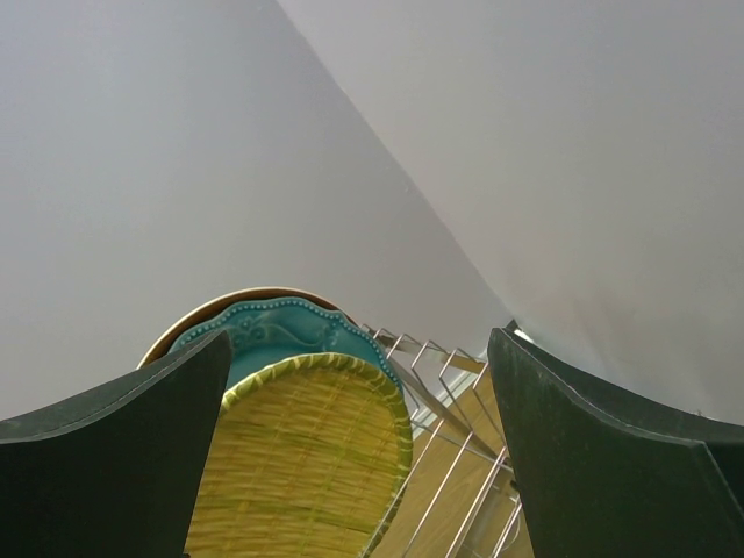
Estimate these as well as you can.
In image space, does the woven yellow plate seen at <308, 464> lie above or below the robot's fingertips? below
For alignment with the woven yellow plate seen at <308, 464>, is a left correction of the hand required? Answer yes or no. yes
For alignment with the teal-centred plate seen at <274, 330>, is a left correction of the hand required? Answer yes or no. yes
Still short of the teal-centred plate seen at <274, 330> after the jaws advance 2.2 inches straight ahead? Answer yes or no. yes
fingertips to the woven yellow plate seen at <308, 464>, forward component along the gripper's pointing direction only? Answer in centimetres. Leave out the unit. 1.8
